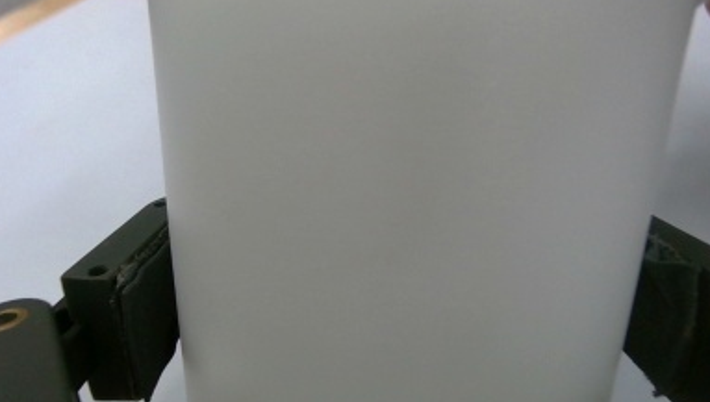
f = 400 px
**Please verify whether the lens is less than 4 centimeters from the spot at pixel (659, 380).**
No

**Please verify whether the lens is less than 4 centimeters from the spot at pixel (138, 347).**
No

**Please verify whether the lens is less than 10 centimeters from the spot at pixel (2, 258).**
No

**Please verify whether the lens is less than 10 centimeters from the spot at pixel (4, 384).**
Yes

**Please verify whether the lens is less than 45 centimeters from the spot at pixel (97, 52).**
Yes

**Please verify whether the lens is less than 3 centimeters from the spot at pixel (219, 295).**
No

